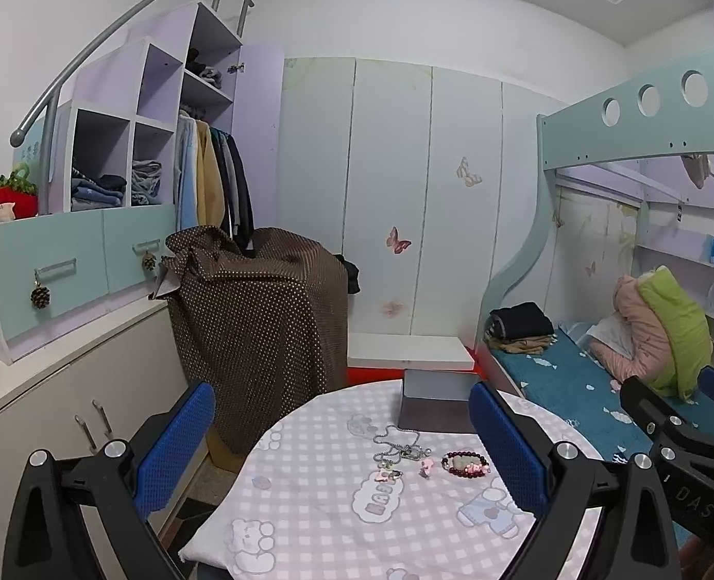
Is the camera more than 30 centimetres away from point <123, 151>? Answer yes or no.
yes
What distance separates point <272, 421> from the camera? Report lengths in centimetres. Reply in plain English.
Point <272, 421> is at a depth of 92.4 centimetres.
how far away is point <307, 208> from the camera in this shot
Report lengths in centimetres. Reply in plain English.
The estimated depth of point <307, 208> from the camera is 154.1 centimetres.
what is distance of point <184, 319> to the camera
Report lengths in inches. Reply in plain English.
Point <184, 319> lies at roughly 35.5 inches from the camera.
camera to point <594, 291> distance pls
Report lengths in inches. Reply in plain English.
From where the picture was taken, point <594, 291> is about 61.7 inches away.
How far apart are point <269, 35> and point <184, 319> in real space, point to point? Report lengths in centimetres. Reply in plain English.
The distance separating point <269, 35> and point <184, 319> is roughly 155.1 centimetres.
